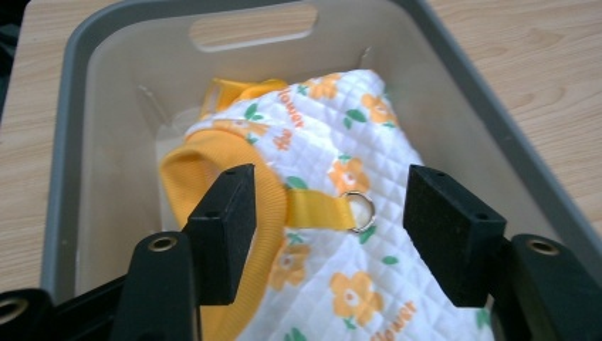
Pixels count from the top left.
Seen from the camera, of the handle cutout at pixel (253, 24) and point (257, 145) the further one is the handle cutout at pixel (253, 24).
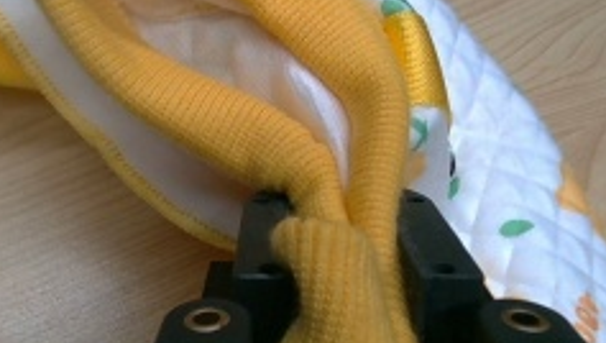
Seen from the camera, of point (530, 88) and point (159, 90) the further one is point (530, 88).
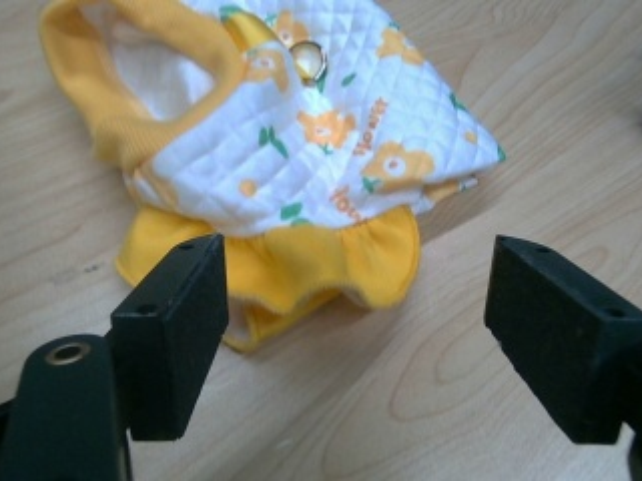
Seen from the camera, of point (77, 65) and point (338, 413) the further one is point (77, 65).
